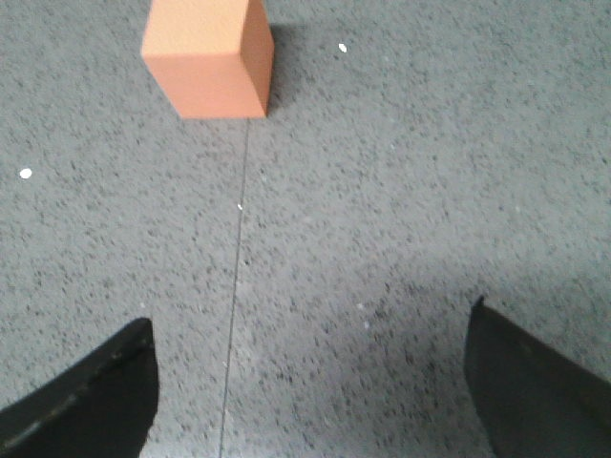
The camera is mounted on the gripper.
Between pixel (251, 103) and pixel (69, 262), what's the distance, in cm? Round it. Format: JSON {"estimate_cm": 15}
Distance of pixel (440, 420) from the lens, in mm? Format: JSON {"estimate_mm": 236}
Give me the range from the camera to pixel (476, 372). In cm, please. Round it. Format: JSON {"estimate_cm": 11}
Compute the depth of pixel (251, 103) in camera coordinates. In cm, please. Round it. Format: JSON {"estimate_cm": 30}
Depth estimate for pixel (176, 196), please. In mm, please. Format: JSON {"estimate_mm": 304}
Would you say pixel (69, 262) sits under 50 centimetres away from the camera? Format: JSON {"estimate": true}
